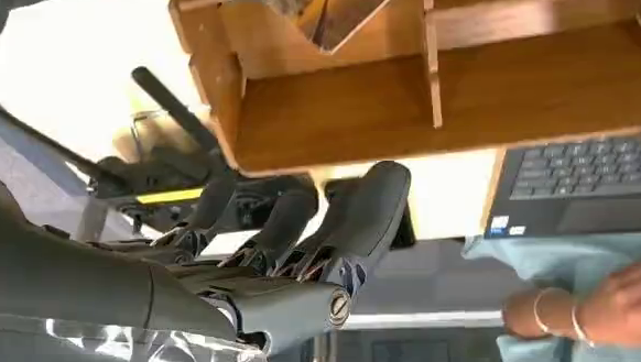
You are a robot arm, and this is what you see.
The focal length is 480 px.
Checking: how far is the spot at pixel (260,205) from my camera right now in centimeters? No need to be exact. 42 cm
distance camera the spot at pixel (482,139)
Answer in centimeters. No need to be exact. 21 cm
So how far away from us is the spot at pixel (532,113) in this picture in centimeters? No need to be exact. 21 cm
Camera distance of the spot at pixel (98,172) in centimeters? No need to be exact. 38 cm
